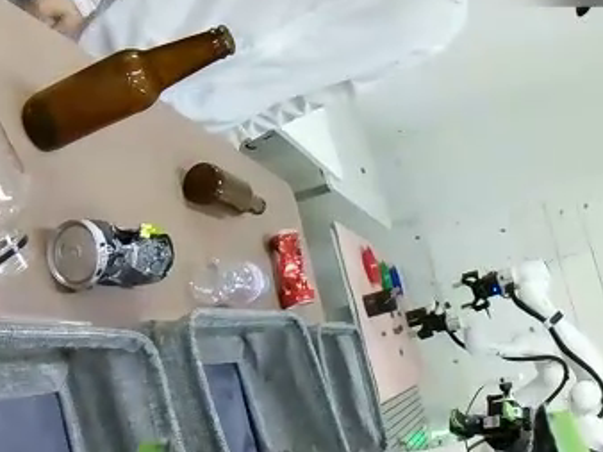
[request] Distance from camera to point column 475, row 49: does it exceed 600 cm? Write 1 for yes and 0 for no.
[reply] 0
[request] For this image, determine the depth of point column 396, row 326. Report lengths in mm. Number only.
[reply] 2586
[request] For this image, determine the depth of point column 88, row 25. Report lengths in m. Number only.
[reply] 0.893
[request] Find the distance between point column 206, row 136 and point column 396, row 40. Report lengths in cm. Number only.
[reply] 31.3
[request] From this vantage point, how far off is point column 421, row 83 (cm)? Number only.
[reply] 362.0
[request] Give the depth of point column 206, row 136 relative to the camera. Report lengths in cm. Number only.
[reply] 92.8
